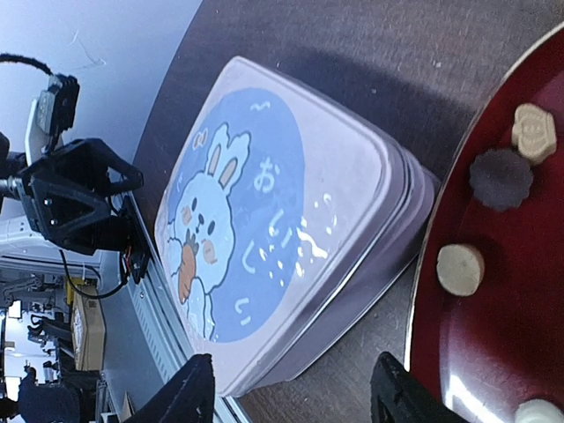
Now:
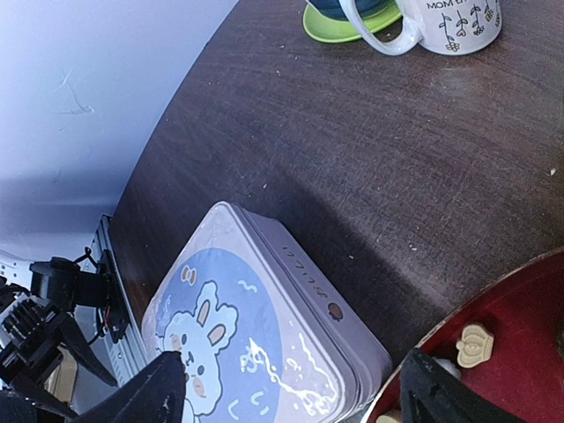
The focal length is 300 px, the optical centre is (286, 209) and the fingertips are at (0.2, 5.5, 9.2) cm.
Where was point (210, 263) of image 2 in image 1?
[221, 111]
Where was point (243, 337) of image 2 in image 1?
[257, 156]
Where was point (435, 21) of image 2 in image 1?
out of view
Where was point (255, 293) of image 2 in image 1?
[268, 108]
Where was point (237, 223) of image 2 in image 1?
[247, 64]
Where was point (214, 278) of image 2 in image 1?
[225, 120]
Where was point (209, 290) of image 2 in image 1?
[220, 134]
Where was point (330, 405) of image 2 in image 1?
[373, 180]
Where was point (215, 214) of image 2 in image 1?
[226, 72]
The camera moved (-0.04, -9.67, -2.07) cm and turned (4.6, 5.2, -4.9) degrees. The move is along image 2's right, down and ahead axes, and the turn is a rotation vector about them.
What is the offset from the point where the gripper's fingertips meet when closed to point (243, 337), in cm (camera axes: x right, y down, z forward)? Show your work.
In image 1: (257, 156)
Lens distortion: small
Without the rotation = (257, 156) rotated by (-4.6, -5.2, 4.9) degrees = (233, 177)
Disparity in y = 177 - 337 = -160 px
Pixels from centre = 177 - 209 = -32 px
Depth = (focal length · move down - pixels from centre · move ahead) / disparity = (300 · (-9.67) - (-32) · (-2.07)) / (-160) = (-2901 - 66.24) / (-160) = -2967.24 / (-160) = 18.5 cm
Right of the camera ≈ -2.9 cm
Down from the camera ≈ 8.6 cm
Offset = (right, down, depth) - fingertips = (-2.9, 8.6, 18.5) - (0.2, 5.5, 9.2) = (-3.1, 3.1, 9.3) cm
Is that point where the fingertips would close? no
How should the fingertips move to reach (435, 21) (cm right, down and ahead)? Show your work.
In image 1: out of view, so can't triangulate
Estimated depth ≈ 17.1 cm
Right of the camera ≈ 11.0 cm
Down from the camera ≈ -13.8 cm
Offset = (right, down, depth) - fingertips = (11.0, -13.8, 17.1) - (0.2, 5.5, 9.2) = (10.8, -19.3, 7.9) cm
Is that point where the fingertips would close? no
